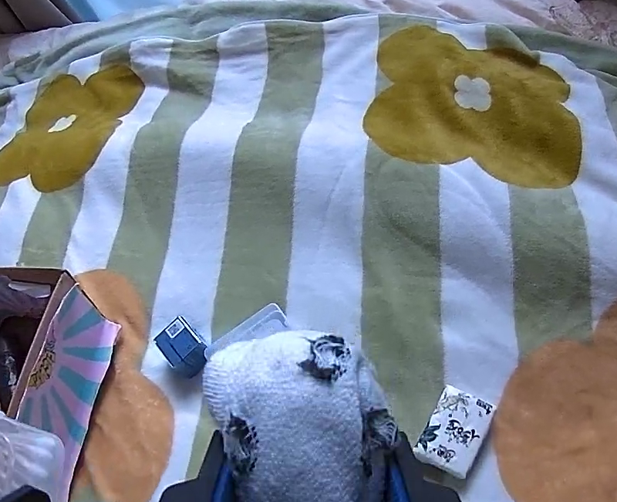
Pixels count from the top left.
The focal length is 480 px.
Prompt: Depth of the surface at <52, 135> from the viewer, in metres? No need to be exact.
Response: 0.60 m

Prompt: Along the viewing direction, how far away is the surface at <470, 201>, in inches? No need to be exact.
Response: 17 in

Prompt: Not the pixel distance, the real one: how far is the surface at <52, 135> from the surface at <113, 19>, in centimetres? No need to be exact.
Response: 30 cm

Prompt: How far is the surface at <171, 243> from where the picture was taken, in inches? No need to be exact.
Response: 19 in

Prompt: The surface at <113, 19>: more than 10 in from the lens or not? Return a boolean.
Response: true

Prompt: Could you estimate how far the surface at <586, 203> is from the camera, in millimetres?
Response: 396 mm

